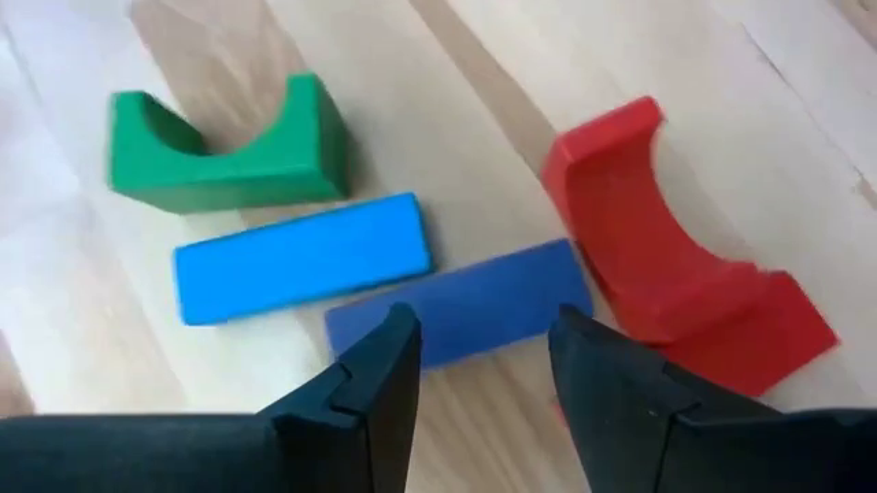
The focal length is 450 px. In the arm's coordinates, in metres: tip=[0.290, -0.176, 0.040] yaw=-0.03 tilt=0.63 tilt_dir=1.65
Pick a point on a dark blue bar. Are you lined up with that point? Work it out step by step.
Dark blue bar: pixel (459, 311)
Where the gripper would land if lowered straight down: (483, 334)
Offset right in the picture ≈ -0.006 m
Offset up in the picture ≈ 0.006 m
Picture right, in the arm's axes = (cos(yaw), sin(yaw)) = (cos(-0.03), sin(-0.03)) = (1.000, -0.030)
Picture up, in the arm's axes = (-sin(yaw), cos(yaw)) = (0.030, 1.000)
Move = offset right × picture right + offset up × picture up = -0.006 × (1.000, -0.030) + 0.006 × (0.030, 1.000) = (-0.006, 0.006) m
Goal = tip + move = (0.290, -0.176) + (-0.006, 0.006) = (0.284, -0.170) m
Distance to move = √((-0.006)² + 0.006²) = 0.008 m
Lined up (within 0.02 m)? 0.008 < 0.02, so yes
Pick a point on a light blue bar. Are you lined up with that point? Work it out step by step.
Light blue bar: pixel (300, 256)
Where the gripper would land if lowered straight down: (483, 334)
Offset right in the picture ≈ -0.053 m
Offset up in the picture ≈ 0.022 m
Picture right, in the arm's axes = (cos(yaw), sin(yaw)) = (cos(-0.03), sin(-0.03)) = (1.000, -0.030)
Picture up, in the arm's axes = (-sin(yaw), cos(yaw)) = (0.030, 1.000)
Move = offset right × picture right + offset up × picture up = -0.053 × (1.000, -0.030) + 0.022 × (0.030, 1.000) = (-0.052, 0.024) m
Goal = tip + move = (0.290, -0.176) + (-0.052, 0.024) = (0.238, -0.152) m
Distance to move = √((-0.052)² + 0.024²) = 0.057 m
Lined up (within 0.02 m)? 0.057 ≥ 0.02, so no
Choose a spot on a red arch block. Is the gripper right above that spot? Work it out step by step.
Red arch block: pixel (672, 259)
Where the gripper would land if lowered straight down: (483, 334)
Offset right in the picture ≈ 0.054 m
Offset up in the picture ≈ 0.020 m
Picture right, in the arm's axes = (cos(yaw), sin(yaw)) = (cos(-0.03), sin(-0.03)) = (1.000, -0.030)
Picture up, in the arm's axes = (-sin(yaw), cos(yaw)) = (0.030, 1.000)
Move = offset right × picture right + offset up × picture up = 0.054 × (1.000, -0.030) + 0.020 × (0.030, 1.000) = (0.055, 0.018) m
Goal = tip + move = (0.290, -0.176) + (0.055, 0.018) = (0.345, -0.158) m
Distance to move = √(0.055² + 0.018²) = 0.058 m
Lined up (within 0.02 m)? 0.058 ≥ 0.02, so no
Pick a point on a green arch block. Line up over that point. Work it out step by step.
Green arch block: pixel (233, 178)
Where the gripper would land if lowered straight down: (483, 334)
Offset right in the picture ≈ -0.067 m
Offset up in the picture ≈ 0.040 m
Picture right, in the arm's axes = (cos(yaw), sin(yaw)) = (cos(-0.03), sin(-0.03)) = (1.000, -0.030)
Picture up, in the arm's axes = (-sin(yaw), cos(yaw)) = (0.030, 1.000)
Move = offset right × picture right + offset up × picture up = -0.067 × (1.000, -0.030) + 0.040 × (0.030, 1.000) = (-0.066, 0.042) m
Goal = tip + move = (0.290, -0.176) + (-0.066, 0.042) = (0.224, -0.134) m
Distance to move = √((-0.066)² + 0.042²) = 0.078 m
Already lined up (within 0.02 m)? 0.078 ≥ 0.02, so no
